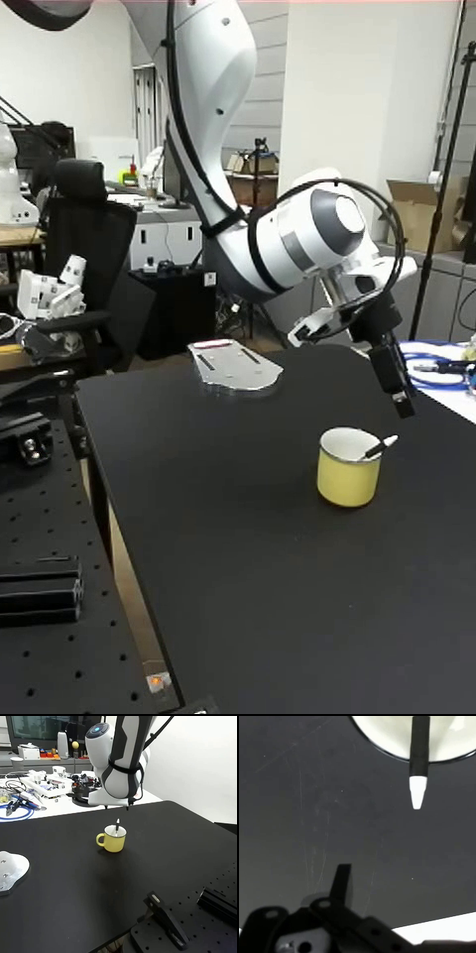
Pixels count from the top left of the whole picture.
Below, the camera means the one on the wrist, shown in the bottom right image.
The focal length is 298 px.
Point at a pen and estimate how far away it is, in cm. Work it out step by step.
Pixel: (420, 746)
Edge pixels: (409, 751), (429, 751)
Apparent span = 429 − 409 = 20 px
Real span ≈ 1.1 cm
Depth = focal length × real span / apparent span = 298 × 1.1 / 20 = 16.4 cm
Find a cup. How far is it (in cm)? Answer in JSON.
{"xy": [380, 727], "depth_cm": 17.9}
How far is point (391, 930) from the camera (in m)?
0.09
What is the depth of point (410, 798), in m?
0.33
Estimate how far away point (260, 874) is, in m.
0.53
